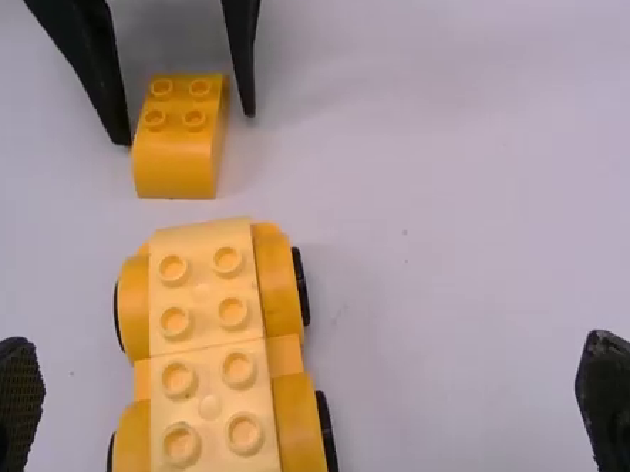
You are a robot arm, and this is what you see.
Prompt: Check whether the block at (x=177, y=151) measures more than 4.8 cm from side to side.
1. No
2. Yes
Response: 1.

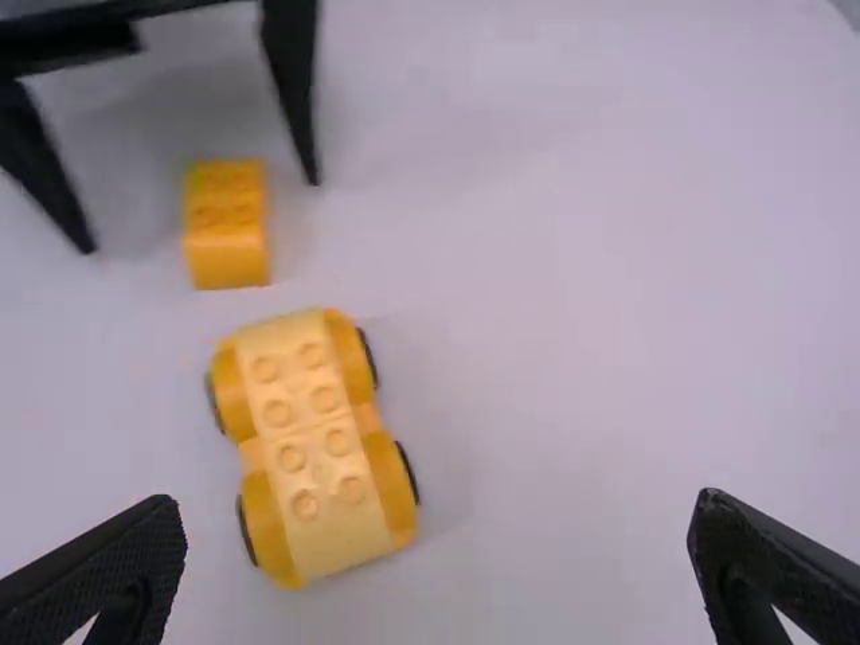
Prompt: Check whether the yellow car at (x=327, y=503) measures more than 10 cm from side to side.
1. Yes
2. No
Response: 2.

